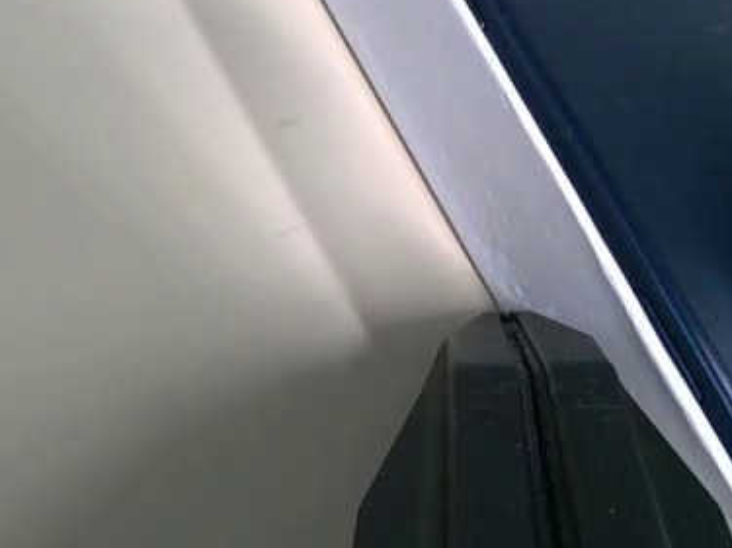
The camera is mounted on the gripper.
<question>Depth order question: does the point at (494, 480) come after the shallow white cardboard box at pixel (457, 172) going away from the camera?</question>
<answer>no</answer>
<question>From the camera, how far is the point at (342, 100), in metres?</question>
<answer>0.104</answer>
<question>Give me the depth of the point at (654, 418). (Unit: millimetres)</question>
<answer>88</answer>
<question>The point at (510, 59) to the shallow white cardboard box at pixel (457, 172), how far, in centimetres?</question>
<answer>1.6</answer>
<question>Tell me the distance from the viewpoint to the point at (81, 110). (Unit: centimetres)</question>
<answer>9.0</answer>
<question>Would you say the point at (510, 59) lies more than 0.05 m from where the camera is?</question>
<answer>yes</answer>
